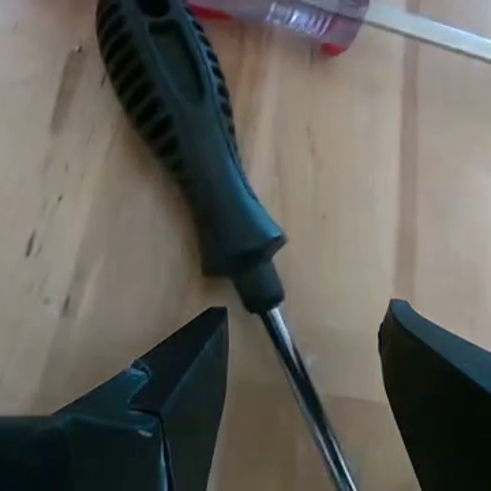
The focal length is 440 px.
Approach-axis distance from fingertips to the fat black screwdriver handle, please. Spell it out.

nineteen millimetres

Specify the displacement of the fingertips to the shaft at pixel (274, 321), resolved along the gripper's left-right, up-down and forward-back axes. Spell it out.

left: seven millimetres, up: zero millimetres and forward: two millimetres

how much do we translate the arm in the plane perpendicular to the gripper's axis to target the fat black screwdriver handle
Spell it out.

left: thirty-six millimetres and up: sixty-four millimetres

